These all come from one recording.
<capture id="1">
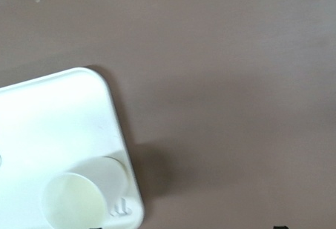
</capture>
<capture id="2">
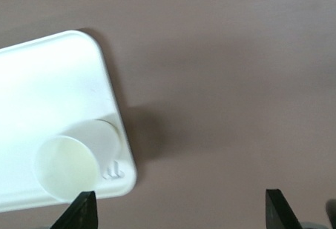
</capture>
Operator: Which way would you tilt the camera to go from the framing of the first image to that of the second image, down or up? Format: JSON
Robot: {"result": "down"}
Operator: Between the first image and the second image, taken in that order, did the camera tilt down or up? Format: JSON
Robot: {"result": "down"}
